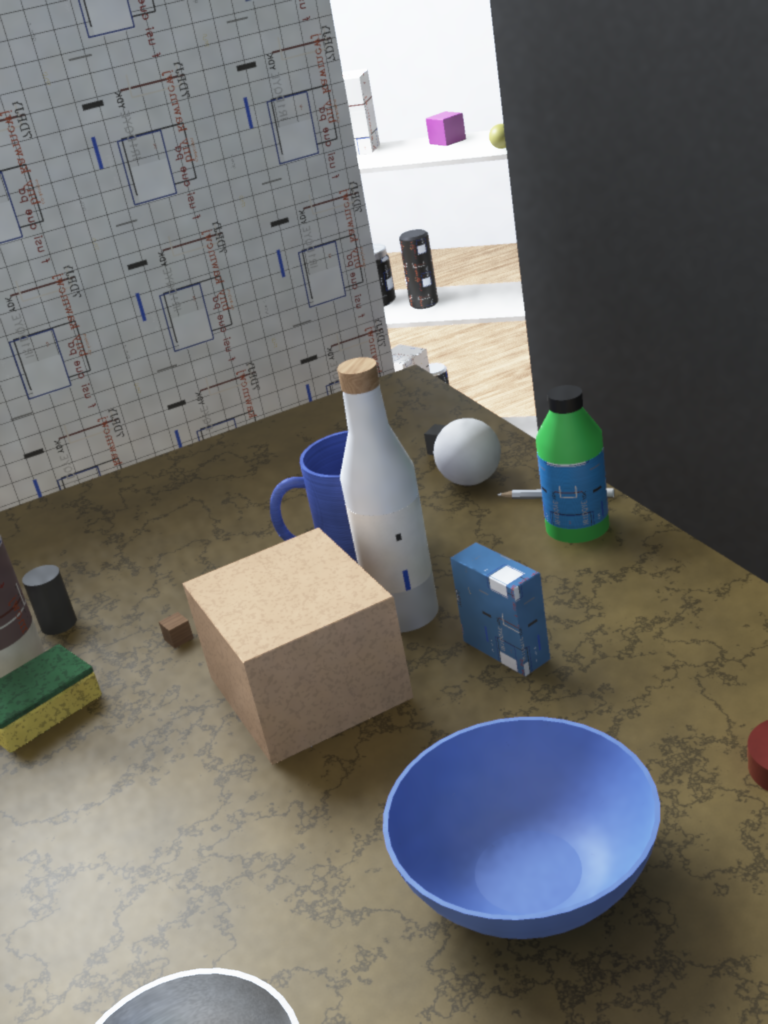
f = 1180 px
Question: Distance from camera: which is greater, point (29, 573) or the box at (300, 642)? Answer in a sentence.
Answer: Point (29, 573) is further.

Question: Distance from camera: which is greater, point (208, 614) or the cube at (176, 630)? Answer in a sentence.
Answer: The cube at (176, 630) is further.

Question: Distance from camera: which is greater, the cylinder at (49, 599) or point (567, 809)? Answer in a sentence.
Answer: The cylinder at (49, 599) is further.

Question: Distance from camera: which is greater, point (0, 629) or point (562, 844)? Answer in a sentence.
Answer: Point (0, 629) is further.

